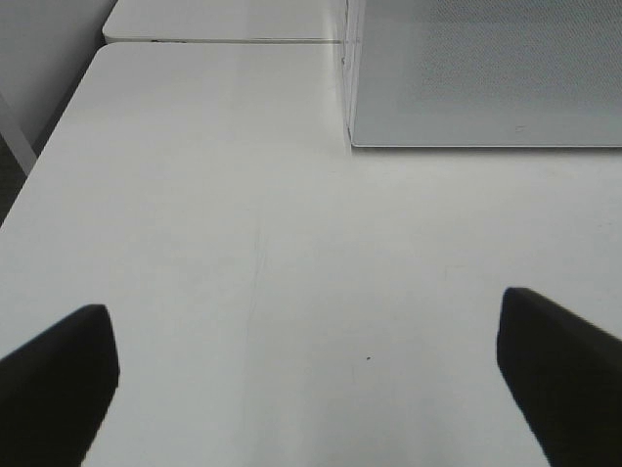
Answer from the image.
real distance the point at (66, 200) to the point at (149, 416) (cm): 25.1
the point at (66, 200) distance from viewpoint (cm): 48.9
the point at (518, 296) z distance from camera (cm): 11.3
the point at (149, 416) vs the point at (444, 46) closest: point at (149, 416)
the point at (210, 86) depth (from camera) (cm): 61.1
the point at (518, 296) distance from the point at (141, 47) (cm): 68.8
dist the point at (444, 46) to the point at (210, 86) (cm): 31.3
